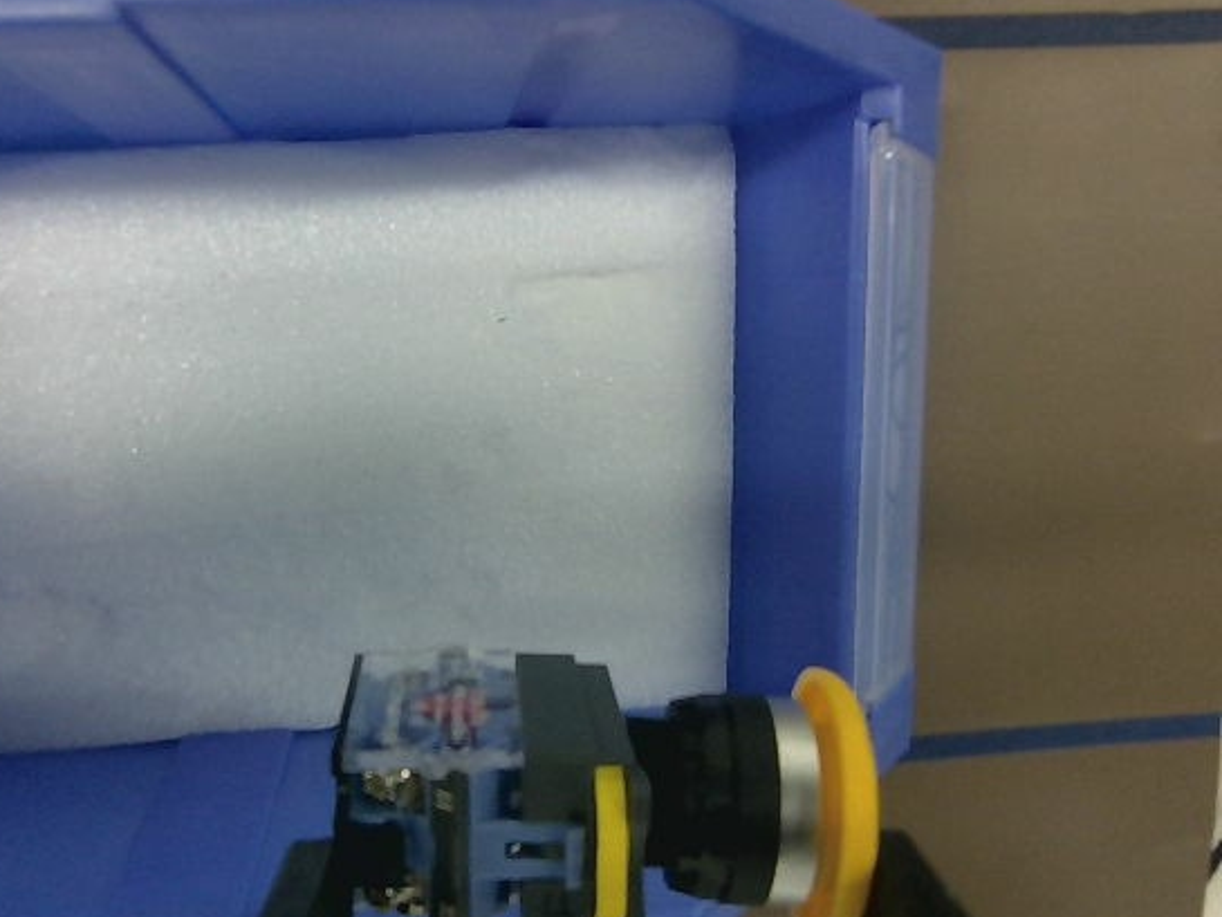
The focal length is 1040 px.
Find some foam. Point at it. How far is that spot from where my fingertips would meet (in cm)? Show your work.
Where the fingertips would meet: at (591, 878), depth ≈ 16.0 cm
Foam: at (193, 424), depth ≈ 29.0 cm
Ahead = object depth − fingertip depth = 29.0 − 16.0 = 13.0 cm
Right of the fingertips ≈ -10.1 cm
Down from the fingertips ≈ -8.0 cm
Total distance = √(ahead² + right² + down²) = √(13.0² + (-10.1)² + (-8.0)²) = 18.3 cm
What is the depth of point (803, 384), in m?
0.285
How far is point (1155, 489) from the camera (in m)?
0.356
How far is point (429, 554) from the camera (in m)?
0.306
